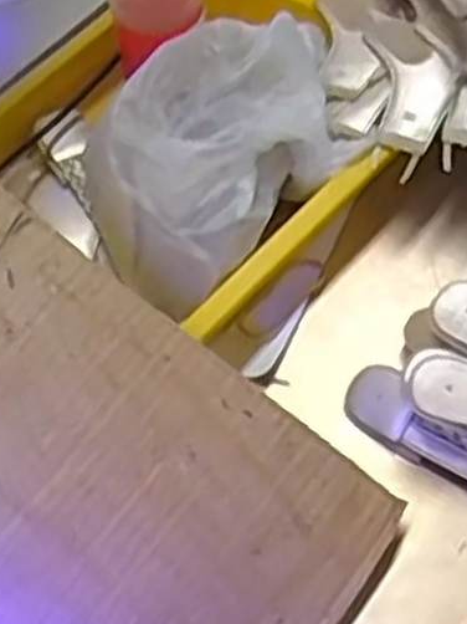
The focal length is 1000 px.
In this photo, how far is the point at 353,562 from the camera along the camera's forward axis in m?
0.416

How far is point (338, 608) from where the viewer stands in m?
0.410

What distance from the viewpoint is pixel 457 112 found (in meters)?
0.513

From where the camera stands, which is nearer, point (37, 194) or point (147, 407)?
point (147, 407)

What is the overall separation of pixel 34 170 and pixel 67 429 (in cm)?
20.2

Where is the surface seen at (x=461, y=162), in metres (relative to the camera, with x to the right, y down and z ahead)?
(0.111, -0.072, 0.509)

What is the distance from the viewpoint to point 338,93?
0.530 metres

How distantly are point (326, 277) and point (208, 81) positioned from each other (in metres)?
0.113

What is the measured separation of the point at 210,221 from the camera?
46.8 centimetres

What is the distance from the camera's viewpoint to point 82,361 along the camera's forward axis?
429mm

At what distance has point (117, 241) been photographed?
20.01 inches

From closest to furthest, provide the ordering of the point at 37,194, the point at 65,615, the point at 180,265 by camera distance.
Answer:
1. the point at 65,615
2. the point at 180,265
3. the point at 37,194

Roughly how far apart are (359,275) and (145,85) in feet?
0.465

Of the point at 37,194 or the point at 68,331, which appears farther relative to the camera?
the point at 37,194

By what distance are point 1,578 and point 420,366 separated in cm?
20.2

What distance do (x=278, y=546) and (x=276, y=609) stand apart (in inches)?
1.02

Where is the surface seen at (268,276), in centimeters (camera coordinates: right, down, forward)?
(1.8, -1.7, 51.2)

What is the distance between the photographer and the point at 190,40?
1.648ft

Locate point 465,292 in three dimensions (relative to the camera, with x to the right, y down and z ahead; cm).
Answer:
(10.3, -0.8, 45.9)

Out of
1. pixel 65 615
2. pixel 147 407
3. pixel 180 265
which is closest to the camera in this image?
pixel 65 615

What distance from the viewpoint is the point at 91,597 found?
390 millimetres

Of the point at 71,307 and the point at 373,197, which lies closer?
the point at 71,307

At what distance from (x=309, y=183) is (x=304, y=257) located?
0.038 m
